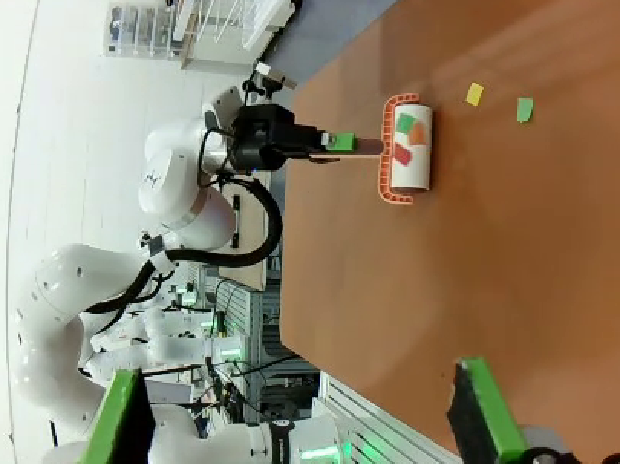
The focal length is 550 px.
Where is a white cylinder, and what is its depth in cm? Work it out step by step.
Position in the image: (412, 117)
Edge pixels: (409, 194), (413, 105)
Apparent size = sqrt((413 - 409)^2 + (194 - 105)^2) = 89 px
True size: about 11.0 cm
Depth = focal length * true size / apparent size = 550 * 11.0 / 89 = 68.0 cm
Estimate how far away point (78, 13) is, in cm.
353.9
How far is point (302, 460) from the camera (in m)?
1.042
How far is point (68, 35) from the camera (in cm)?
350.1
